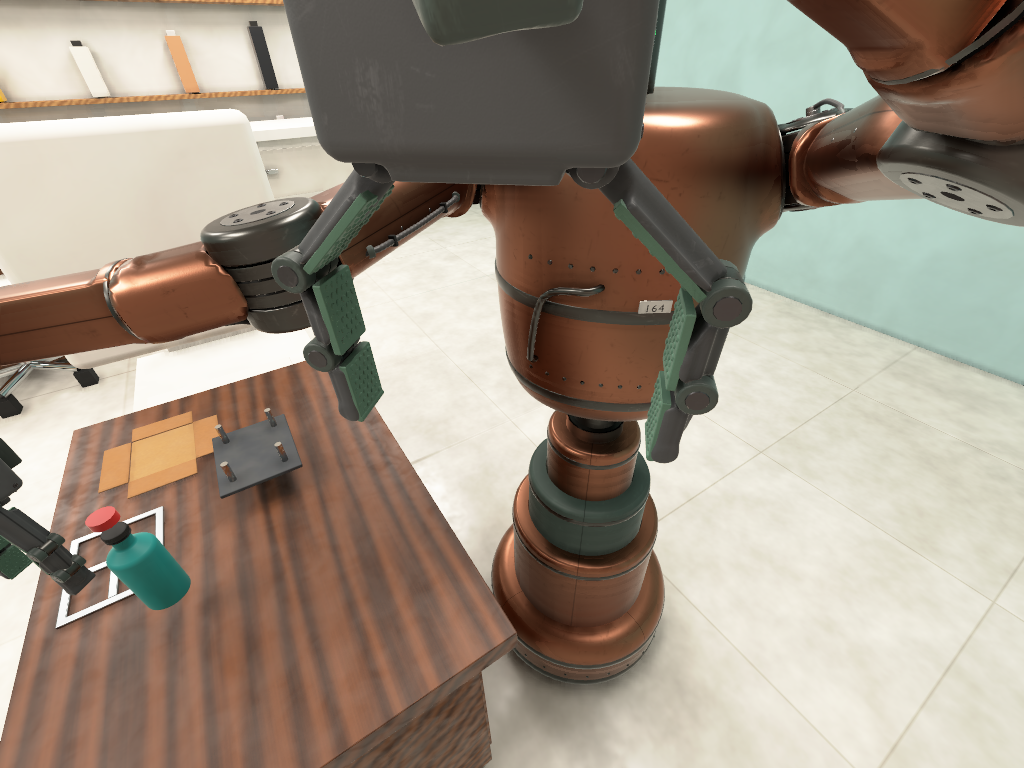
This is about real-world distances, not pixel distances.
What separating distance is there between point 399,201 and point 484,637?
599 millimetres

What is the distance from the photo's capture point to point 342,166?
12.257 ft

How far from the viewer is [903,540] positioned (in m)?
1.588

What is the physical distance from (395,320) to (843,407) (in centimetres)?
261.8

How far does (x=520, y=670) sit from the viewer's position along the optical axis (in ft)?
4.185

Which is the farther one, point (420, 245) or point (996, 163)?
point (420, 245)

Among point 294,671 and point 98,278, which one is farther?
point 294,671

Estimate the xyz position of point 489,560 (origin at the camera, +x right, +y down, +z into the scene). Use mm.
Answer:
(-79, 621, 1556)

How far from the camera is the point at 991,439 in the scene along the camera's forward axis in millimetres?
1985

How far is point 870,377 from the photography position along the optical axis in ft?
7.796

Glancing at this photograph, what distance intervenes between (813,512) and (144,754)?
6.473ft

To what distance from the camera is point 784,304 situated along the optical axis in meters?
3.077

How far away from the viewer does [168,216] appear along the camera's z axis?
1.021 m

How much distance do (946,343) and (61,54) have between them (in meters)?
6.134

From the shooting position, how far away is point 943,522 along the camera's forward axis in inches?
64.73

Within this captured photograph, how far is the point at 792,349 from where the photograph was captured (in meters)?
2.613

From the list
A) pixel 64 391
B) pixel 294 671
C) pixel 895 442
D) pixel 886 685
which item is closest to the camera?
pixel 294 671

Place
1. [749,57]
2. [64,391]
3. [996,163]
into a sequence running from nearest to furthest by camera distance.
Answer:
[996,163]
[64,391]
[749,57]

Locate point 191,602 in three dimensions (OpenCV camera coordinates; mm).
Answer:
(-507, 345, 699)

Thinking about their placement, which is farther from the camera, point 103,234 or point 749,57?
point 749,57

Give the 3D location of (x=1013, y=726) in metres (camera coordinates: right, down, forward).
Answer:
(1.302, 0.889, 1.148)

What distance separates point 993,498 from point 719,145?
2.169 m
